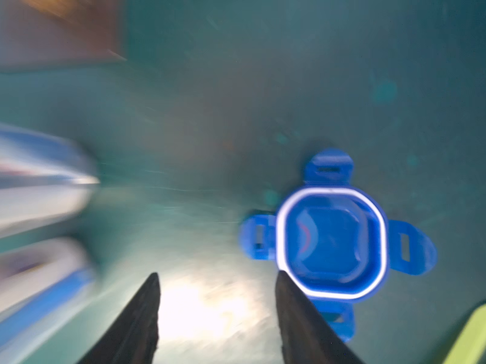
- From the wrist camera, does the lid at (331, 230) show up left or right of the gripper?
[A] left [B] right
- B
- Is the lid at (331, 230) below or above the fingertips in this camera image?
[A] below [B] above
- B
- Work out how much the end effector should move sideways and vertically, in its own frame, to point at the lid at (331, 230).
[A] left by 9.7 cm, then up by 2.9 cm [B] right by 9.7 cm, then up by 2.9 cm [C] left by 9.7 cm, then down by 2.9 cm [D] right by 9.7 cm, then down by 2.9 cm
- D
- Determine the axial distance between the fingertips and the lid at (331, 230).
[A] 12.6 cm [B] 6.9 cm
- B
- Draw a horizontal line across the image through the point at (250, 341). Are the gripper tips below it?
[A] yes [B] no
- B
